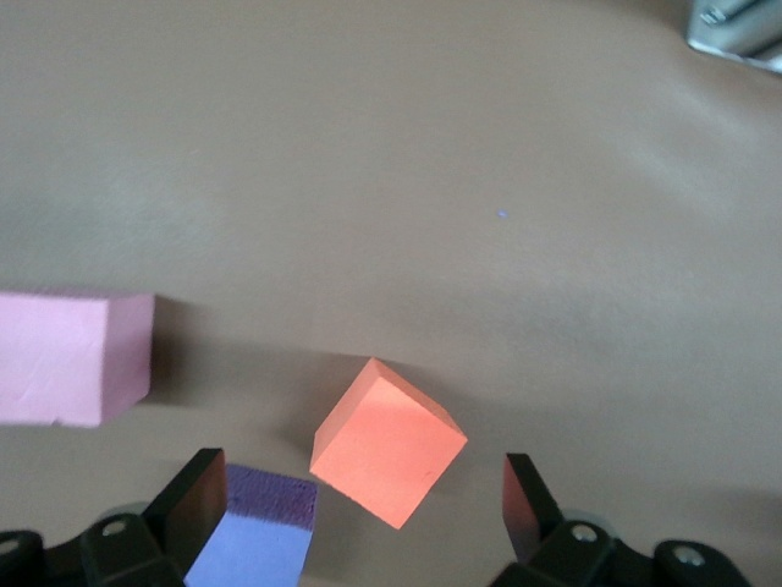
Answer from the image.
Filling the blank in 'the pink block seen at (75,347) is to the ___ of the orange block seen at (386,440)', which word makes it false, left or right? Answer: right
Suppose a hand passes sideways just in front of the lens, blocking the orange block seen at (386,440) earlier than the purple block seen at (259,543). From which side, right or left, did it enter? Answer: right
If I put my fingers on the left side of the purple block seen at (259,543), from the camera's view, are they between the purple block seen at (259,543) and the pink block seen at (75,347)? Answer: yes
If objects in the photo were listed from top to bottom, which of the pink block seen at (75,347) or the purple block seen at (259,543) would come earlier? Answer: the pink block
